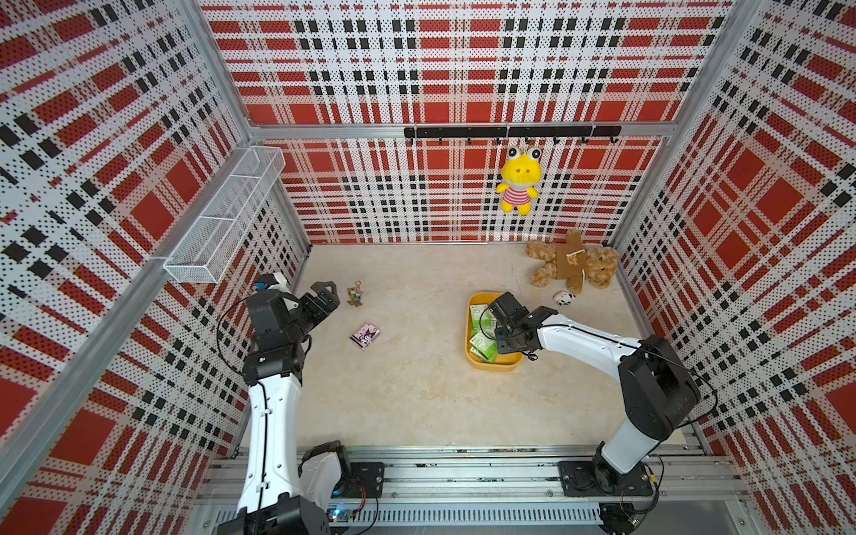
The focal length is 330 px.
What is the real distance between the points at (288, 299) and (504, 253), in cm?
85.1
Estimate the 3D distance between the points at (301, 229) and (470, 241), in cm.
64.3
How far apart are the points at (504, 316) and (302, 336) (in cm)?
42.5
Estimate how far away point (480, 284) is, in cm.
112.1
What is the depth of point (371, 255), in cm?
123.6
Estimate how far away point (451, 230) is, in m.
1.267
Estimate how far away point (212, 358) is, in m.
0.788
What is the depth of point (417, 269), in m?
1.171
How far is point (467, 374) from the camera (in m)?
0.923
